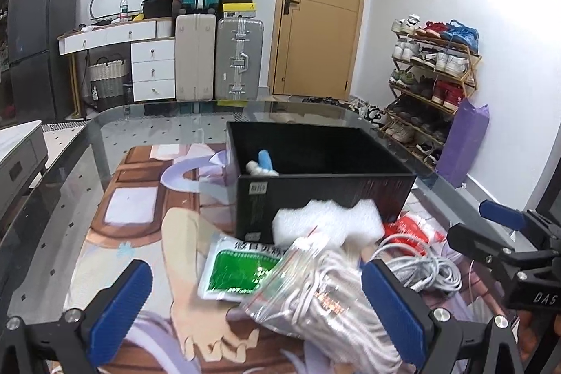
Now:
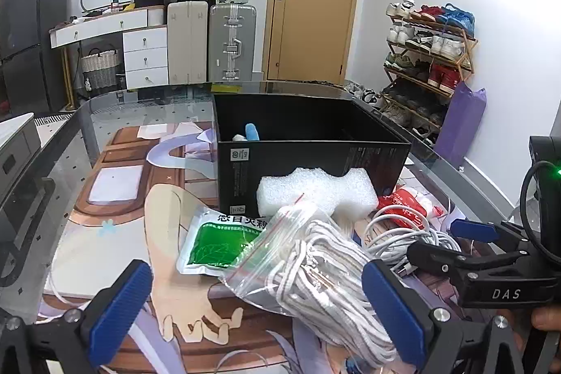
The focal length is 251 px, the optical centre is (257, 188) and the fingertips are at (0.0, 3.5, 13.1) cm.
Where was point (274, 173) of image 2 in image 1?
[290, 205]
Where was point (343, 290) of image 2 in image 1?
[351, 315]
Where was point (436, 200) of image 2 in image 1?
[438, 224]
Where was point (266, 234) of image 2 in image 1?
[283, 264]
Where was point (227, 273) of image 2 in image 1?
[247, 300]
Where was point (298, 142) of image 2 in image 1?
[312, 177]
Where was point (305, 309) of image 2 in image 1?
[317, 331]
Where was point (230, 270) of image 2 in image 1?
[250, 297]
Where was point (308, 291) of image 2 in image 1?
[320, 316]
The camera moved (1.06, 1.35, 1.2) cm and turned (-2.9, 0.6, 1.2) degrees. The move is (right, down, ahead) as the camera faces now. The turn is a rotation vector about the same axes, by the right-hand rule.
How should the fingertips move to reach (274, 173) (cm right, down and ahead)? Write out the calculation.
Match in image 1: (290, 205)
Lens distortion: small
Corrected for the turn = (290, 205) rotated by (2.9, -0.6, -1.2) degrees = (287, 192)
Parallax in y = 192 − 173 = 19 px
Pixels from centre = 192 − 188 = 4 px
Depth = (focal length × move down − pixels from centre × move ahead) ÷ parallax = (251 × 1.35 − 4 × 1.2) ÷ 19 = (338.85 − 4.8) ÷ 19 = 334.05 ÷ 19 = 17.6 cm
Right of the camera = (x − centre x) × depth ÷ focal length = (274 − 257) × 17.6 ÷ 251 = 1.2 cm
Down from the camera = (y − centre y) × depth ÷ focal length = (173 − 188) × 17.6 ÷ 251 = -1.1 cm
From the fingertips = (right, down, depth) − fingertips = (1.2, -1.1, 17.6) − (0.0, 3.5, 13.1) = (1.2, -4.6, 4.5) cm
Between the fingers? no
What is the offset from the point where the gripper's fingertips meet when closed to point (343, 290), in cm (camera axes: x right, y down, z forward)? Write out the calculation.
Match in image 1: (351, 315)
Lens distortion: too large to triangulate
Depth by eye ≈ 12.3 cm
Right of the camera ≈ 4.7 cm
Down from the camera ≈ 5.6 cm
From the fingertips = (right, down, depth) − fingertips = (4.7, 5.6, 12.3) − (0.0, 3.5, 13.1) = (4.7, 2.1, -0.8) cm
Between the fingers? maybe
